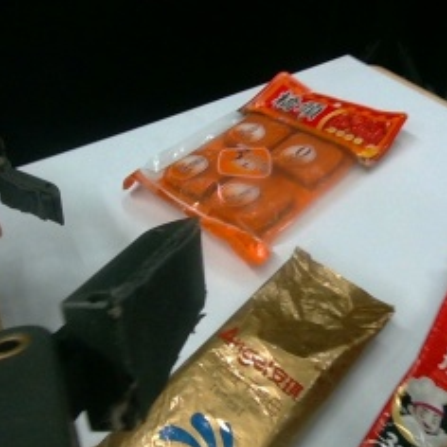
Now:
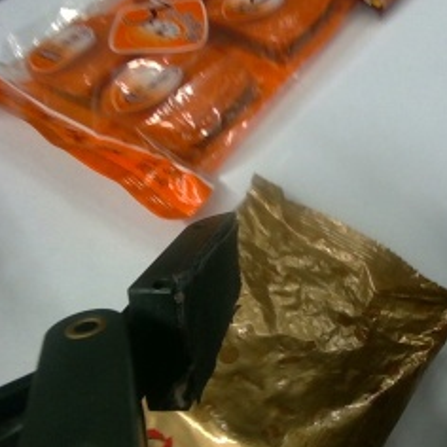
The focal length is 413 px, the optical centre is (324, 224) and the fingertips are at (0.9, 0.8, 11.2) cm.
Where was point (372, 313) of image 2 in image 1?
[349, 316]
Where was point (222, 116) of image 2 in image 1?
[278, 215]
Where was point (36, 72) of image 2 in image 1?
[174, 178]
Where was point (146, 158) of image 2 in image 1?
[237, 232]
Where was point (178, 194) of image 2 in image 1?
[254, 252]
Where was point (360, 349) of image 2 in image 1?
[343, 329]
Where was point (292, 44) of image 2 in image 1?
[317, 181]
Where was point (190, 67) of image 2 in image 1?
[262, 187]
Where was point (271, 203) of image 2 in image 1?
[303, 262]
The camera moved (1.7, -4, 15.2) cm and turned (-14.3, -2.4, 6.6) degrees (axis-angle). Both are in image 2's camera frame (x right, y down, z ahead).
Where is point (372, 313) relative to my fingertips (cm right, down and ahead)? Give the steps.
Match in image 1: (349, 316)
Lens distortion: small
Corrected for the turn = (349, 316) rotated by (14.3, 2.4, -6.6) degrees = (370, 207)
Shift in y = 207 − 313 = -106 px
Pixels from centre = 207 − 224 = -17 px
Depth = (focal length × move down − pixels from centre × move ahead) / shift = (413 × (-4) − (-17) × 15.2) / (-106) = (-1652 − (-258.4)) / (-106) = -1393.6 / (-106) = 13.1 cm
Right of the camera = (x − centre x) × depth / focal length = (372 − 324) × 13.1 / 413 = 1.5 cm
Down from the camera = (y − centre y) × depth / focal length = (313 − 224) × 13.1 / 413 = 2.8 cm
From the fingertips = (right, down, depth) − fingertips = (1.5, 2.8, 13.1) − (0.9, 0.8, 11.2) = (0.6, 2.0, 1.9) cm
Is that point where the fingertips would close? no
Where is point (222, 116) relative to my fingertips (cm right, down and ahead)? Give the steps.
Match in image 1: (278, 215)
Lens distortion: small
Corrected for the turn = (278, 215) rotated by (14.3, 2.4, -6.6) degrees = (287, 114)
Shift in x = 287 − 222 = 65 px
Pixels from centre = 287 − 324 = -37 px
Depth = (focal length × move right − pixels from centre × move ahead) / shift = (413 × 1.7 − (-37) × 15.2) / 65 = (702.1 − (-562.4)) / 65 = 1264.5 / 65 = 19.5 cm
Right of the camera = (x − centre x) × depth / focal length = (222 − 324) × 19.5 / 413 = -4.8 cm
Down from the camera = (y − centre y) × depth / focal length = (116 − 224) × 19.5 / 413 = -5.1 cm
From the fingertips = (right, down, depth) − fingertips = (-4.8, -5.1, 19.5) − (0.9, 0.8, 11.2) = (-5.7, -5.9, 8.3) cm
Is that point where the fingertips would close? no
